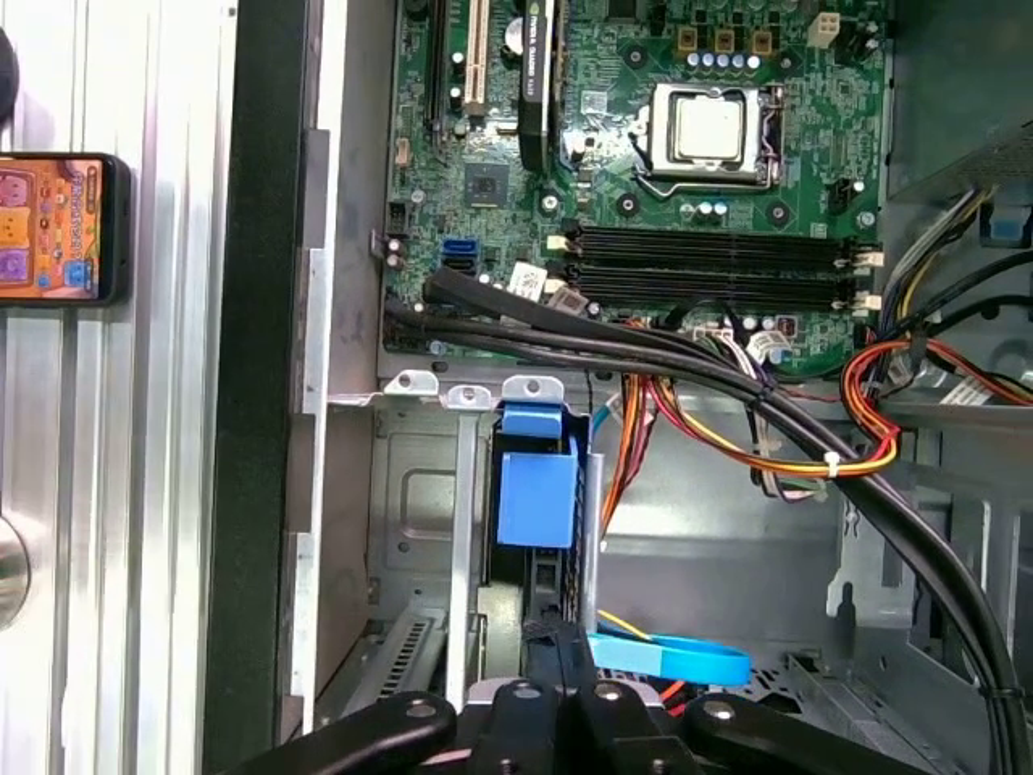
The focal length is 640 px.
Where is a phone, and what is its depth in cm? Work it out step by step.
Position in the image: (62, 226)
Edge pixels: (65, 154), (65, 304)
Span in the image = 304 − 154 = 150 px
Actual span ≈ 7.8 cm
Distance = focal length × actual span / span in the image = 640 × 7.8 / 150 = 33.3 cm
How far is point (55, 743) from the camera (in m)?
0.345
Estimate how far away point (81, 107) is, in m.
0.342
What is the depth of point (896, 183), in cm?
31.8
